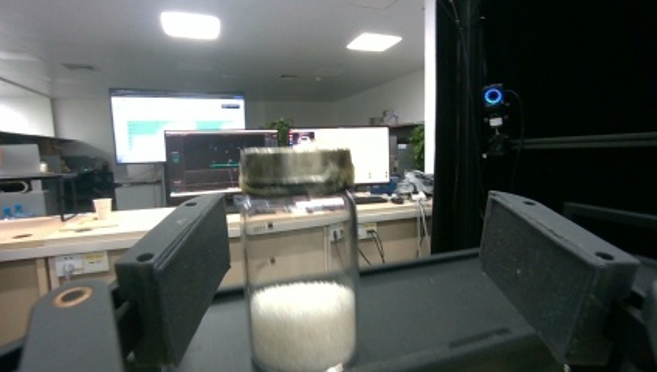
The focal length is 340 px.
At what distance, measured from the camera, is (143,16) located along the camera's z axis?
3.379 metres

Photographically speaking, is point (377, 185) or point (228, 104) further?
point (228, 104)

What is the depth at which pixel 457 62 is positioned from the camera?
3.931ft

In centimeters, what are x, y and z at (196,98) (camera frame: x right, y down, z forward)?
(-161.6, -107.5, 410.4)

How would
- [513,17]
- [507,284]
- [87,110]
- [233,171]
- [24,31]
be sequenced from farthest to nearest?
[87,110] > [24,31] > [233,171] > [513,17] > [507,284]

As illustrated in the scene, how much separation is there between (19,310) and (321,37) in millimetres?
3824

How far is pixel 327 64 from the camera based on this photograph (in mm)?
4950

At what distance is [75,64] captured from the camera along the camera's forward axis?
4.351 m

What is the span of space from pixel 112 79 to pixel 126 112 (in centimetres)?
158.4

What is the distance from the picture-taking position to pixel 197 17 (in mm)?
3465

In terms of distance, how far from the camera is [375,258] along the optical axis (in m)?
1.608

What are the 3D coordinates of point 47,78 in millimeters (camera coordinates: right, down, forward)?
(-3869, -1489, 4600)

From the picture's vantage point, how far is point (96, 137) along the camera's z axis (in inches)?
206.19

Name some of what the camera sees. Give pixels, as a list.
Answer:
- jar (298, 264)

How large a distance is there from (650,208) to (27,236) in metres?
1.928

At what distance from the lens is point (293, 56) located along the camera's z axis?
4.597 metres

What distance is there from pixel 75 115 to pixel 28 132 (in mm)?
725

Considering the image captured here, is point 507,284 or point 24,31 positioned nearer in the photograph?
point 507,284
